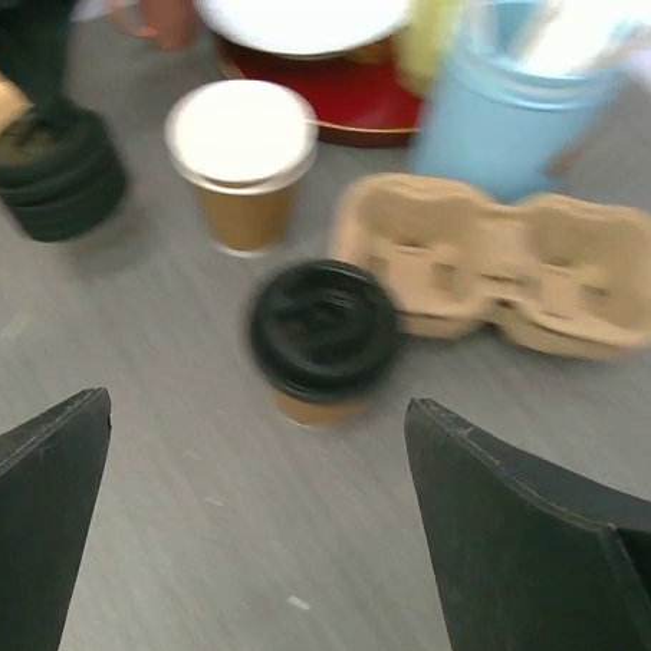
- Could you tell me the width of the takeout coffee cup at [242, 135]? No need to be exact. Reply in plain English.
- Around 9 centimeters, I'd say.
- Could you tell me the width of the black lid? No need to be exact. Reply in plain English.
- Around 8 centimeters, I'd say.
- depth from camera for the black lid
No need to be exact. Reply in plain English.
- Its depth is about 30 centimeters.
